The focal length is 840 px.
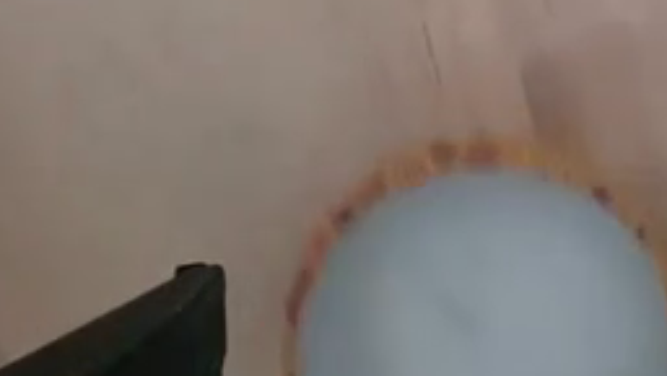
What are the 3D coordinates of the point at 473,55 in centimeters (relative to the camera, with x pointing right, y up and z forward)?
(2.6, 2.5, 15.4)

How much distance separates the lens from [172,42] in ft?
0.534

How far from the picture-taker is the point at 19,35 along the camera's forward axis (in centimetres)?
16.8

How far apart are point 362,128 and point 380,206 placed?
3.4 centimetres

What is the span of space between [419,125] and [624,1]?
0.146ft

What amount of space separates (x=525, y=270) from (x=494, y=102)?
4.2 cm

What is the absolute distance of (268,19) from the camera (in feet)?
0.524

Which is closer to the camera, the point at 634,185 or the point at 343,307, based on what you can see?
the point at 343,307

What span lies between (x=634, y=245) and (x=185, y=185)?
8.5cm

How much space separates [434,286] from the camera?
12.6cm

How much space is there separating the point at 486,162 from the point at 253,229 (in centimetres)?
4.6

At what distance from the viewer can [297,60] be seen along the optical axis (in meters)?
0.159

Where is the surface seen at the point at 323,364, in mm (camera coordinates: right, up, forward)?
(-1, -26, 128)

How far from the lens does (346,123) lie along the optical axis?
6.24 inches

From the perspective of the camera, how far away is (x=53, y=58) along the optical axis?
0.167 metres

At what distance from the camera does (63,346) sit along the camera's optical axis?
0.280 ft

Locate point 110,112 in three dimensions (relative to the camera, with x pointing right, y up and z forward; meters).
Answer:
(-0.042, 0.014, 0.166)

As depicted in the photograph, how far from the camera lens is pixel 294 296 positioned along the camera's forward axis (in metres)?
0.162
